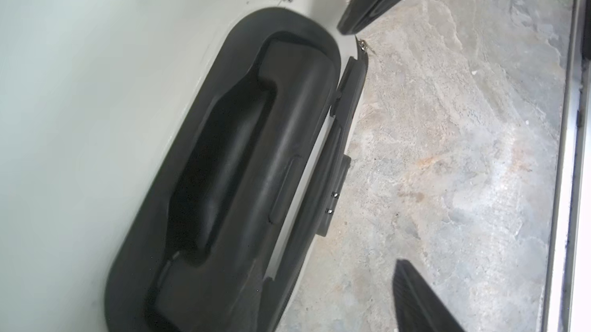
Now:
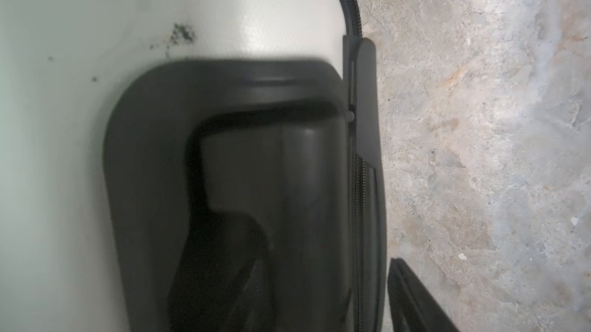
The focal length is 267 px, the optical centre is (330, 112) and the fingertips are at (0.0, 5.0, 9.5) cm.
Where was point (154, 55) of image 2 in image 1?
[274, 2]
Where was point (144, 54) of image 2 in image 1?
[270, 1]
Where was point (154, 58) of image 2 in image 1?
[273, 4]
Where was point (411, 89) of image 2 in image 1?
[393, 158]
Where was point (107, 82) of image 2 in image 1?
[251, 5]
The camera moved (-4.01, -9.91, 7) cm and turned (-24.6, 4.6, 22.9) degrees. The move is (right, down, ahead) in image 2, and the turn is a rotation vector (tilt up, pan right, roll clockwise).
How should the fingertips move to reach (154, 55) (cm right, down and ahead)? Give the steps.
In image 1: (274, 2)
Lens distortion: small, but non-square pixels can throw off triangulation
Depth by eye ≈ 8.0 cm
Right of the camera = (x − centre x) × depth ÷ focal length = (154 − 330) × 8.0 ÷ 267 = -5.3 cm
Down from the camera = (y − centre y) × depth ÷ focal length = (55 − 112) × 8.0 ÷ 267 = -1.7 cm
From the fingertips = (right, down, depth) − fingertips = (-5.3, -1.7, 8.0) − (0.0, 5.0, 9.5) = (-5.3, -6.7, -1.5) cm
Is that point where the fingertips would close? no
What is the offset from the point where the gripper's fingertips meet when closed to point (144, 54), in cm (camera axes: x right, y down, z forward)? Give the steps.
In image 1: (270, 1)
Lens distortion: small, but non-square pixels can throw off triangulation
Depth by eye ≈ 8.0 cm
Right of the camera = (x − centre x) × depth ÷ focal length = (144 − 330) × 8.0 ÷ 267 = -5.6 cm
Down from the camera = (y − centre y) × depth ÷ focal length = (54 − 112) × 8.0 ÷ 267 = -1.7 cm
From the fingertips = (right, down, depth) − fingertips = (-5.6, -1.7, 8.0) − (0.0, 5.0, 9.5) = (-5.6, -6.7, -1.5) cm
Is that point where the fingertips would close? no
